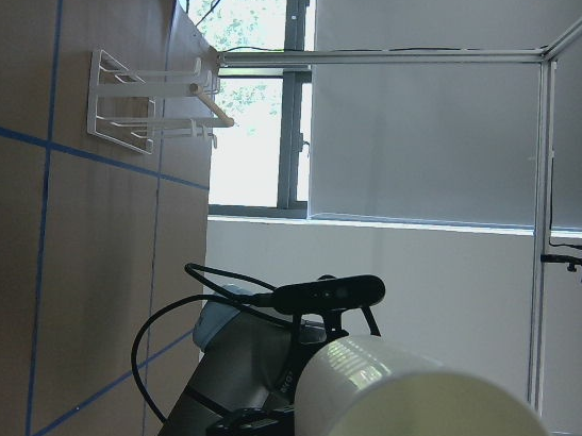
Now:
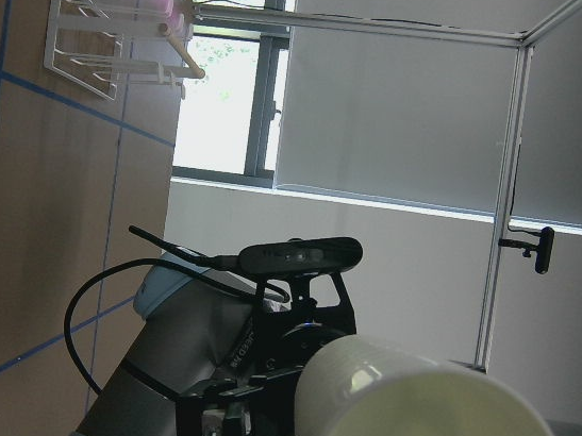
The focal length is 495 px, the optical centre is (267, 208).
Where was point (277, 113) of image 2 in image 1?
[305, 144]
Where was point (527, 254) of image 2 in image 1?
[571, 268]
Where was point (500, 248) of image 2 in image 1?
[543, 264]
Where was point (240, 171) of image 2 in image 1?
[274, 205]
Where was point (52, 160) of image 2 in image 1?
[99, 216]
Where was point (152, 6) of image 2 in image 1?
[180, 65]
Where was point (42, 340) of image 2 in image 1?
[98, 389]
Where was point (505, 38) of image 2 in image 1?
[527, 55]
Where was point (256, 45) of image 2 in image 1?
[280, 81]
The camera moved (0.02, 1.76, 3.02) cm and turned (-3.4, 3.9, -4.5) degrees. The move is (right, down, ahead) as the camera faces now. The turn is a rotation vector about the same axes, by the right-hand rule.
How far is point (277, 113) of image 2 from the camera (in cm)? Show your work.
In image 1: (305, 144)
Lens distortion: small
Corrected for the turn = (305, 144) rotated by (3.4, -3.9, 4.5) degrees = (278, 116)
Disparity in y = 116 − 113 = 3 px, too small to triangulate
Depth by eye ≈ 275.7 cm
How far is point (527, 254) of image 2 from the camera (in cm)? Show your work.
In image 1: (571, 268)
Lens distortion: small
Corrected for the turn = (571, 268) rotated by (3.4, -3.9, 4.5) degrees = (520, 258)
Disparity in x = 520 − 527 = -7 px, too small to triangulate
Depth by eye ≈ 129.7 cm
